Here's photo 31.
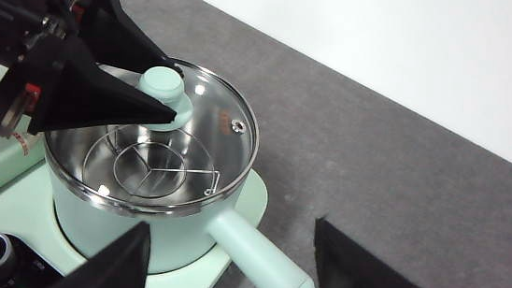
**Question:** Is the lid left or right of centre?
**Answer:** left

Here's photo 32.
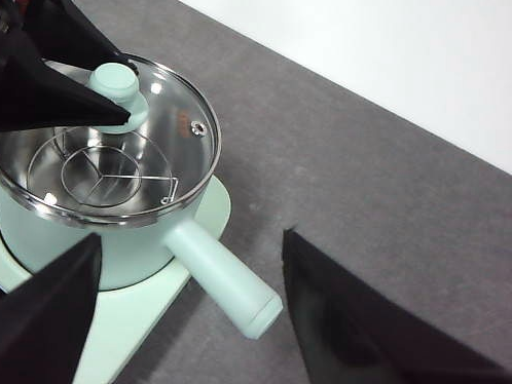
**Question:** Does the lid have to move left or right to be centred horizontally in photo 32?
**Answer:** right

